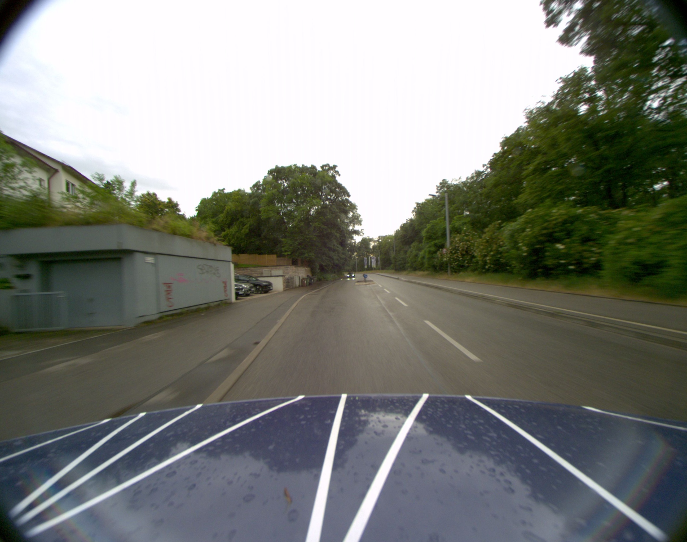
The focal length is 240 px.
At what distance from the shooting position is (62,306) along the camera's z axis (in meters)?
7.52

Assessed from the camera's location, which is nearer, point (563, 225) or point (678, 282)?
point (678, 282)

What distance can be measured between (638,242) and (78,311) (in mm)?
17633

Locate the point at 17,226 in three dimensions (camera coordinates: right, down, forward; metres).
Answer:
(-9.47, -1.36, 6.97)

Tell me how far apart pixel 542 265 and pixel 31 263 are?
2040 cm

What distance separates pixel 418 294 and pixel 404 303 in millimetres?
3165

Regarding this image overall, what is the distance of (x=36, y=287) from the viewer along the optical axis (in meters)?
7.26

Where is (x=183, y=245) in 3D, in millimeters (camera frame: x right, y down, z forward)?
(-6254, -1093, 9370)

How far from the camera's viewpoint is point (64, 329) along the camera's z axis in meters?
6.96

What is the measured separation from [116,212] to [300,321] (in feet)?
21.2

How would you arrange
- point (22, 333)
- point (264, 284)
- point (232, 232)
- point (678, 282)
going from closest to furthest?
point (678, 282) → point (22, 333) → point (264, 284) → point (232, 232)

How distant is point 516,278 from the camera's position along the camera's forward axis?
13818mm

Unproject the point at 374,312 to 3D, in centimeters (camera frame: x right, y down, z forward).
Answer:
(103, 134, 842)

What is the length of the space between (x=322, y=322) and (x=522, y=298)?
23.7 feet

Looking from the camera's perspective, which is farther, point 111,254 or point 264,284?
point 264,284

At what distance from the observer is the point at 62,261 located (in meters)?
7.24

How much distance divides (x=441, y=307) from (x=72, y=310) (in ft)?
39.4

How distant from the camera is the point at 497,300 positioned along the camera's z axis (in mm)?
9065

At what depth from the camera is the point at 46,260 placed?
722cm

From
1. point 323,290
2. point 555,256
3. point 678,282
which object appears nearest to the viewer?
point 678,282

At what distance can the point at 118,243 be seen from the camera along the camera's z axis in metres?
6.93

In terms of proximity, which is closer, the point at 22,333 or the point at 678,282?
the point at 678,282

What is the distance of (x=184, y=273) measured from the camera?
9392 millimetres
